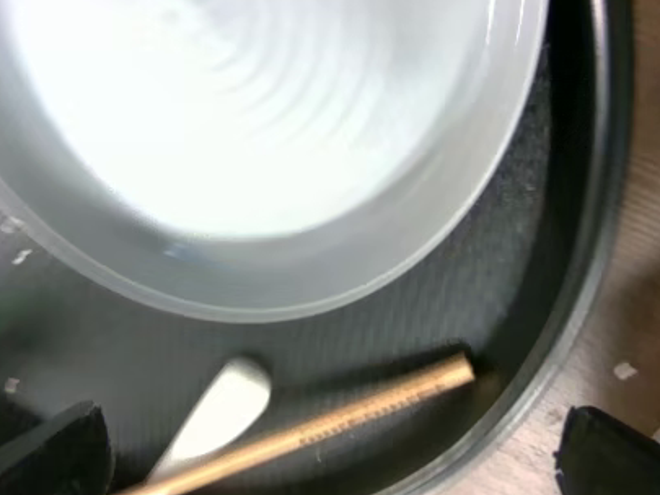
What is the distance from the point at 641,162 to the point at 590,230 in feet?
0.07

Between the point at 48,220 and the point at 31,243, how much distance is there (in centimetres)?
2.0

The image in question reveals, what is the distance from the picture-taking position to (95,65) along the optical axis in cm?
18.0

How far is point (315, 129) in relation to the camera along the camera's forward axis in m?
0.16

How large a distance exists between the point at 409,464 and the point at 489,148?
0.11 m

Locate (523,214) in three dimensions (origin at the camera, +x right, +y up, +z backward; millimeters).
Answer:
(54, 9, -147)

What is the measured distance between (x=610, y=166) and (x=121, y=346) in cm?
19.4

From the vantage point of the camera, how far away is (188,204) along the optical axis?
0.622 ft

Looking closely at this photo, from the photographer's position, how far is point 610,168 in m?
0.13

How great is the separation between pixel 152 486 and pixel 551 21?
22.5 centimetres

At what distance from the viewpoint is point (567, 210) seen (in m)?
0.14

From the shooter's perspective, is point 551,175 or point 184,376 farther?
point 184,376

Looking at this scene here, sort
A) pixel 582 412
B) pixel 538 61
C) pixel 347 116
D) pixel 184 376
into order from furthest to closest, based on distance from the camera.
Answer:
1. pixel 184 376
2. pixel 347 116
3. pixel 538 61
4. pixel 582 412

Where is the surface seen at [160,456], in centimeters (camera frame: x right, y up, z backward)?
(-7.5, -9.3, -23.7)

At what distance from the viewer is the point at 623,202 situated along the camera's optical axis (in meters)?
0.14

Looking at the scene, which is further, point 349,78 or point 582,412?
point 349,78

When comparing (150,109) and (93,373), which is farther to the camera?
(93,373)

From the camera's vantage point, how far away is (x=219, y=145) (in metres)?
0.18

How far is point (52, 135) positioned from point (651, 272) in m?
0.20

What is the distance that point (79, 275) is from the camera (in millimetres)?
216

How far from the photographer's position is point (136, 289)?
20.1 centimetres

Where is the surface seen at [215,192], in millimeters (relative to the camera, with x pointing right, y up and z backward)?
(-40, 19, -184)

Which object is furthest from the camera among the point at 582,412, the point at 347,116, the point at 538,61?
the point at 347,116
